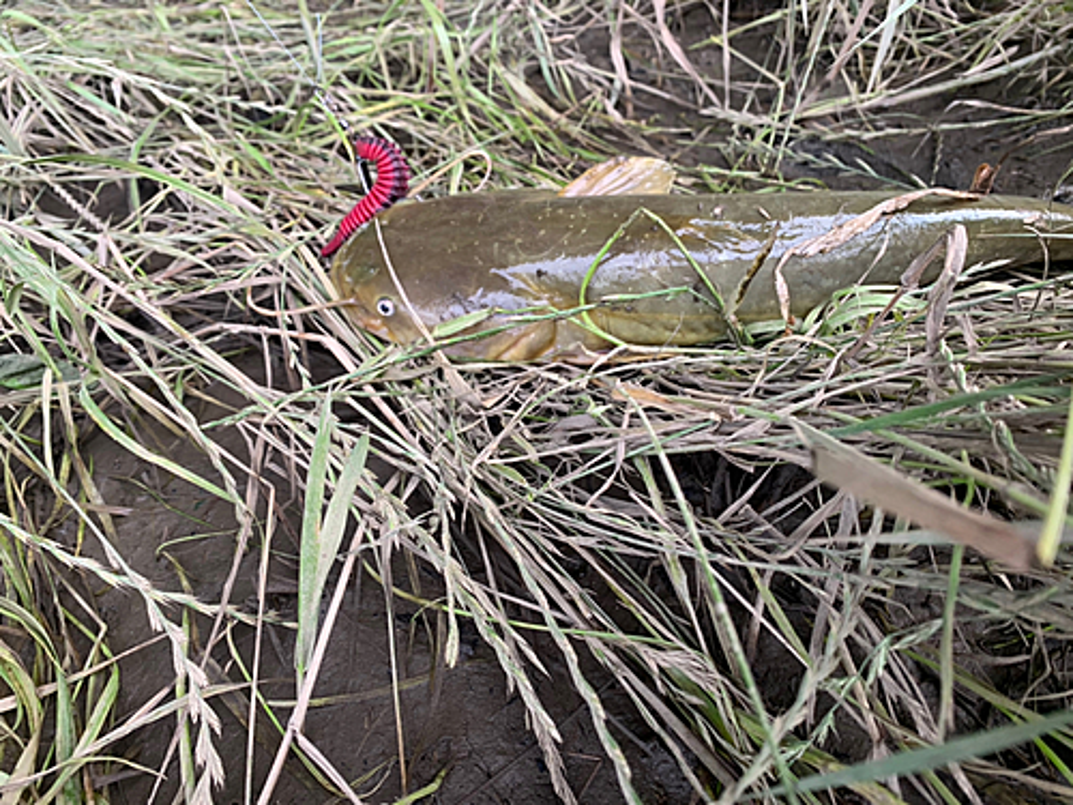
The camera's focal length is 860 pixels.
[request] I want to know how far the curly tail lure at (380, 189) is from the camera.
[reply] From the viewpoint of this photo, the curly tail lure at (380, 189) is 37.1 cm away.
